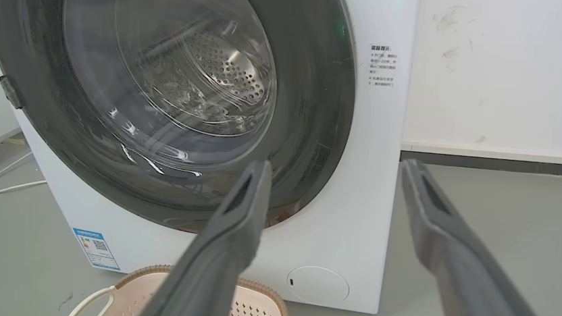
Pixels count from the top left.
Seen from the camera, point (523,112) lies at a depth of 88.8 centimeters.
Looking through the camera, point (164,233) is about 64.1 centimeters away.
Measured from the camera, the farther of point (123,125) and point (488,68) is point (488,68).
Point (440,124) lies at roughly 97.9 centimeters from the camera.
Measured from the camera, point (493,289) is 6.2 centimeters away.
